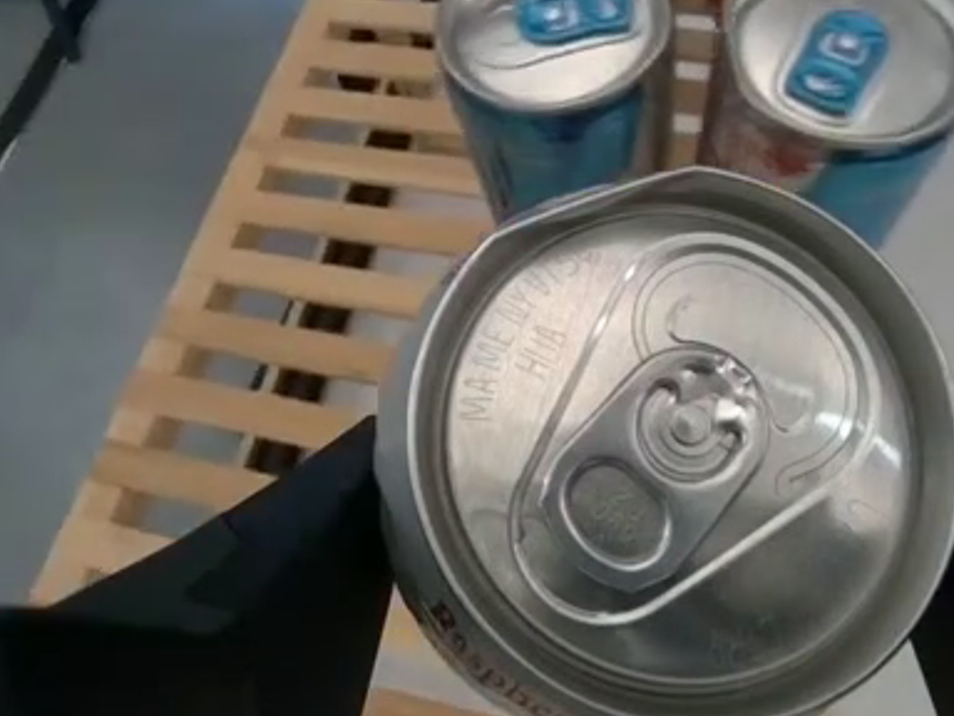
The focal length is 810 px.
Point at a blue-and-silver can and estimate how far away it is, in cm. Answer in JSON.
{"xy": [555, 18], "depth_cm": 16.3}
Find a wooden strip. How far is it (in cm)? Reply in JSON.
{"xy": [214, 403], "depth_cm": 27.6}
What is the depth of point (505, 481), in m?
0.078
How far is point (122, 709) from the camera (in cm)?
4.7
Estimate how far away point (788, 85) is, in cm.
15.1
